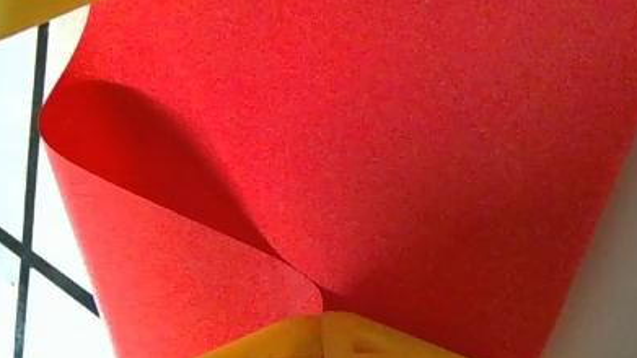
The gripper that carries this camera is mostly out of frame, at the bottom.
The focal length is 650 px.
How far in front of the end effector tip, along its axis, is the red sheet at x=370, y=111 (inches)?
About 0.5 in
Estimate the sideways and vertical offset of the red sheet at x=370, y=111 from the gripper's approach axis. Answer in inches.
0.3 in right, then 1.3 in up
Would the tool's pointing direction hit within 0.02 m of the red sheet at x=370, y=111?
No
